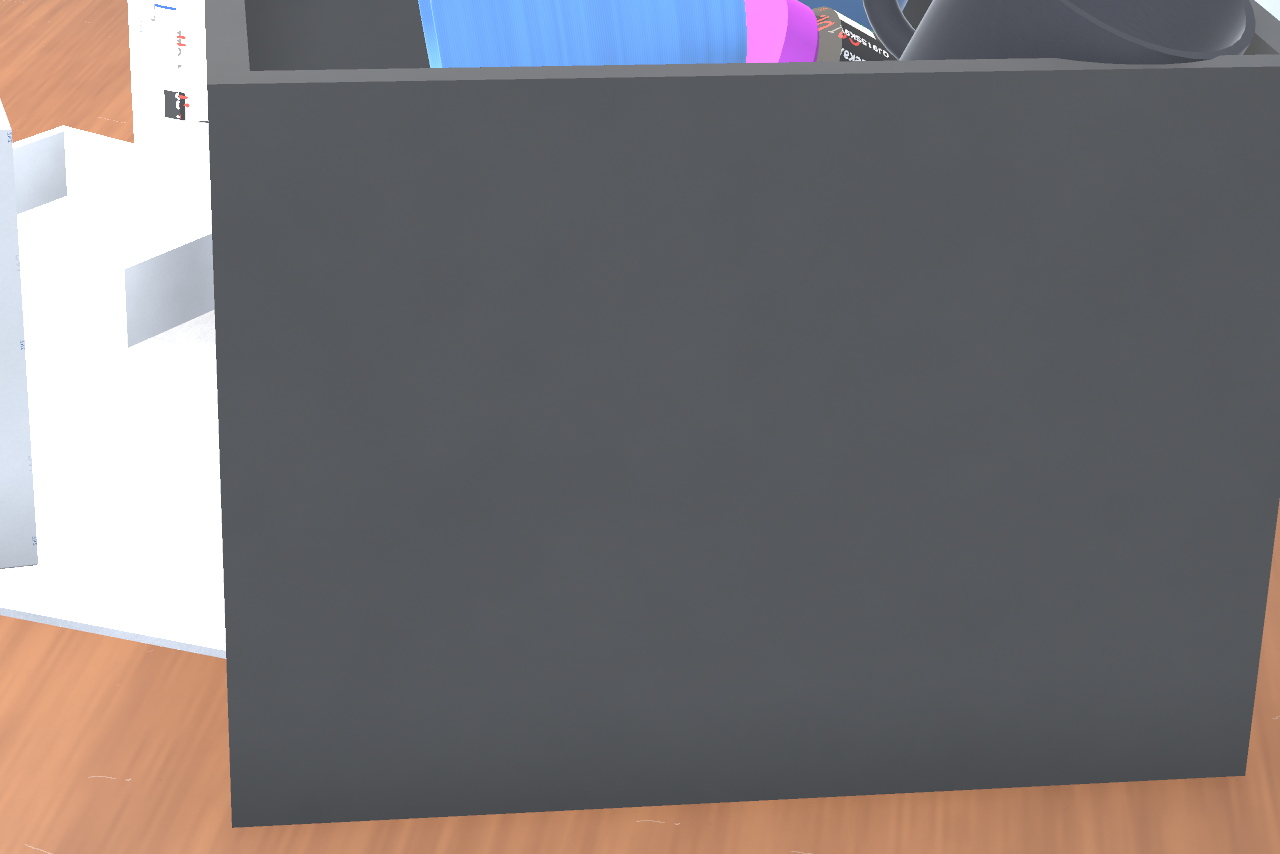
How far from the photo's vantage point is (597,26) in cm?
86.6

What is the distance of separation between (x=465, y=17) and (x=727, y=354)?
13.1 centimetres

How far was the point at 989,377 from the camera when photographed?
0.823m

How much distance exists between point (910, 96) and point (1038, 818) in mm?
222

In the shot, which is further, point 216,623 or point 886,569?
point 216,623

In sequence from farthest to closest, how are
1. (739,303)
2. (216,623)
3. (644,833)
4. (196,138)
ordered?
(196,138), (216,623), (644,833), (739,303)

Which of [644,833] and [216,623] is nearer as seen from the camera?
[644,833]

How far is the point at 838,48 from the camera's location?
35.60 inches

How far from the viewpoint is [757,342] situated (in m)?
0.809

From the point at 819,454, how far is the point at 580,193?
104mm

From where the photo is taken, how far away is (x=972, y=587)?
849mm

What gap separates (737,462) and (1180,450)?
12.7cm

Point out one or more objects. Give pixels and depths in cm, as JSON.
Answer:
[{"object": "tray", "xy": [113, 222], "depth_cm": 129.4}]

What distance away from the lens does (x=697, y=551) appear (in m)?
0.832

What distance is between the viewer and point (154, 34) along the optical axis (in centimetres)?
130.0

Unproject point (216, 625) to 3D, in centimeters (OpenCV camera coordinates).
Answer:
(-13.7, 6.4, 95.9)

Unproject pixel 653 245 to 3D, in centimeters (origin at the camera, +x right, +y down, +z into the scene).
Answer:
(0.4, -4.8, 79.3)

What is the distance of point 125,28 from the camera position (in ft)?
5.210
